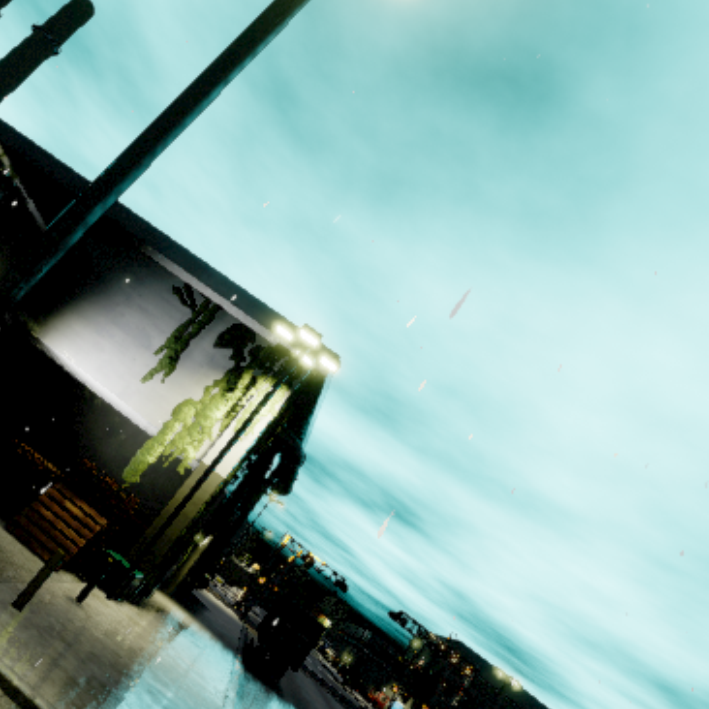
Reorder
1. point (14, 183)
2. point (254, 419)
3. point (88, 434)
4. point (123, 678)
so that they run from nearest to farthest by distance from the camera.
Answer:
point (123, 678) → point (14, 183) → point (254, 419) → point (88, 434)

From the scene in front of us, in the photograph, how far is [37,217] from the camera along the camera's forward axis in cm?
1870

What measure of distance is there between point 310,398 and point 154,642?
452 inches

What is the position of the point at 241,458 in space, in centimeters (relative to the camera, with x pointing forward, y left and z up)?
(2047, 397, -354)

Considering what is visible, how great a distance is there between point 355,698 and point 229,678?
65.4 meters

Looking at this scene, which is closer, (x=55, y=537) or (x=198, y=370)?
(x=55, y=537)

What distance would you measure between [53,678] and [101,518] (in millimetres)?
9032

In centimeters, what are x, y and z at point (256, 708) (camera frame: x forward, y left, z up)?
(2001, 341, -1198)

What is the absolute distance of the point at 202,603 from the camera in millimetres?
37188

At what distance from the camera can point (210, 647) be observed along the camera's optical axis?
22471 millimetres

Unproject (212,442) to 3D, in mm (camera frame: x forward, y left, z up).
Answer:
(20872, 5073, -3086)

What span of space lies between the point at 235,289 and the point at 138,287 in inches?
151

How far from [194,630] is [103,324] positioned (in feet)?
41.7

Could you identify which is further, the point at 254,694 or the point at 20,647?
the point at 254,694

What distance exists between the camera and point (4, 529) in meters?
15.5

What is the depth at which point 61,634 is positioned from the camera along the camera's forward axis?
410 inches

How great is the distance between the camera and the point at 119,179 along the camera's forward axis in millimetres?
5236

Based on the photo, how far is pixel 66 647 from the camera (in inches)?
392

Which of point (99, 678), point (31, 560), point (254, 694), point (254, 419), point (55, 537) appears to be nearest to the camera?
point (99, 678)

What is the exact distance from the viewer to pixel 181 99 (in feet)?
18.4

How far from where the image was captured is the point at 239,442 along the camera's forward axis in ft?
67.3

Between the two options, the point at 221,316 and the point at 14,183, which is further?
the point at 221,316

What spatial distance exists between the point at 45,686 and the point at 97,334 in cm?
1563
